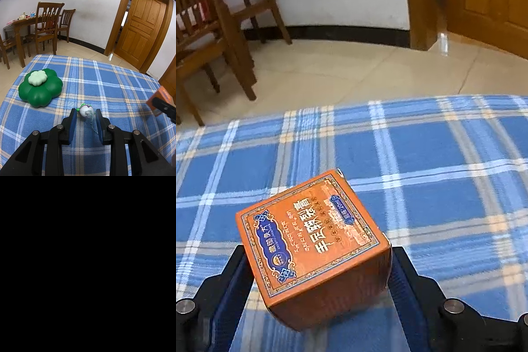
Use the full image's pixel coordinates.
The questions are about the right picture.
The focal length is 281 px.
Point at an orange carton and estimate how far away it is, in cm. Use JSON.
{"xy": [314, 248], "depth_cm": 9.7}
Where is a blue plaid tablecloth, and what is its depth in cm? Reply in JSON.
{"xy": [465, 187], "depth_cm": 17.9}
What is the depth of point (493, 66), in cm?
126.9
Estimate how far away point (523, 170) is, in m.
0.174
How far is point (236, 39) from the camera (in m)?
1.334
